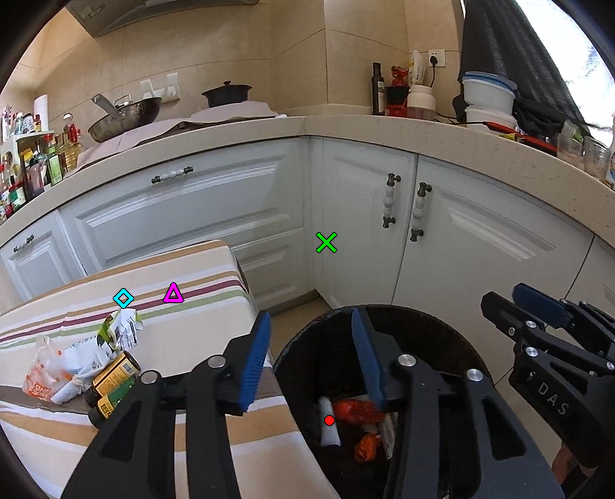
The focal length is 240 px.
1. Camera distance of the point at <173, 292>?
25.4 centimeters.
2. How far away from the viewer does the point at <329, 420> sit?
30.4 centimeters from the camera.
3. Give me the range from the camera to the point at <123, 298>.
I'd estimate 24.1 centimeters.
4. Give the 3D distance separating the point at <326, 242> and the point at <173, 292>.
Estimated: 58.6 centimeters.
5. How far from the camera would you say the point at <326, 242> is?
Its depth is about 78.8 centimeters.
